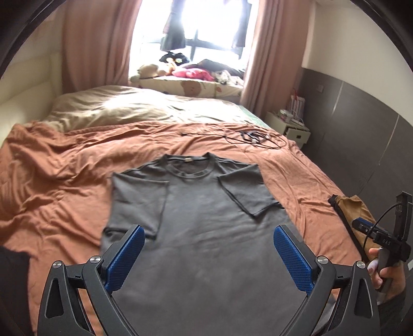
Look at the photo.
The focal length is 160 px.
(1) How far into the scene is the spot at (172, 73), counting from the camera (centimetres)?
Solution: 136
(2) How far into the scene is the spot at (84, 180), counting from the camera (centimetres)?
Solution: 43
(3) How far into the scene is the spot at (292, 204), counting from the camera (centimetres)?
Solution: 50
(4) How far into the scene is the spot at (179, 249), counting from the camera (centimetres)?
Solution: 33
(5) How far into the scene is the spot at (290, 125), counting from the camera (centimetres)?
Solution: 135
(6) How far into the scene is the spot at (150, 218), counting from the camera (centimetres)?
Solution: 38
